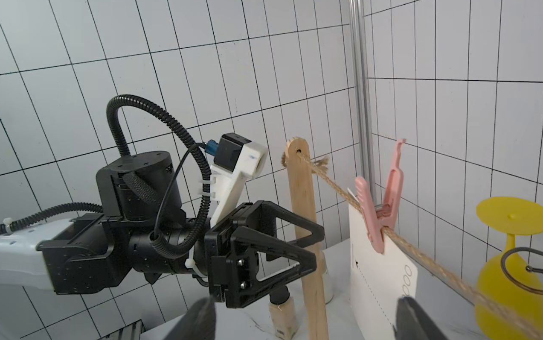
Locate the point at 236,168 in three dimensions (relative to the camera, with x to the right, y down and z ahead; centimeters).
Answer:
(-3.4, -0.3, 29.5)

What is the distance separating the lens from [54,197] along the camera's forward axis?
661 mm

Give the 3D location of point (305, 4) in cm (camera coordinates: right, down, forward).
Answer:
(9.2, -40.8, 72.2)

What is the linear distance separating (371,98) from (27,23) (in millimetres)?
793

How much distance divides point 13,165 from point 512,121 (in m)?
0.944

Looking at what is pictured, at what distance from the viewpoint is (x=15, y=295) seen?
0.702 m

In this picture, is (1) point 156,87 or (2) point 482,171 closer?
(2) point 482,171

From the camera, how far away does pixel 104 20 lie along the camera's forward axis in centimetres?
60.2

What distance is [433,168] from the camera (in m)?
0.660

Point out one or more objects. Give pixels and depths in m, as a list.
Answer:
- clothespin (380,212): 0.199 m
- postcard (376,292): 0.244 m

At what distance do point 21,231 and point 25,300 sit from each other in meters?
0.442

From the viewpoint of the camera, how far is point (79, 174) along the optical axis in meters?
0.664

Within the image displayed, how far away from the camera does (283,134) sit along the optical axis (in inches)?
31.39

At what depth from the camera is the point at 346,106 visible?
0.845 metres

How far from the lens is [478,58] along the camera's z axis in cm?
48.0

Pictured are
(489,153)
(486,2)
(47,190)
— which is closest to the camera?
(486,2)

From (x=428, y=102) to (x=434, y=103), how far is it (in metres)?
0.020
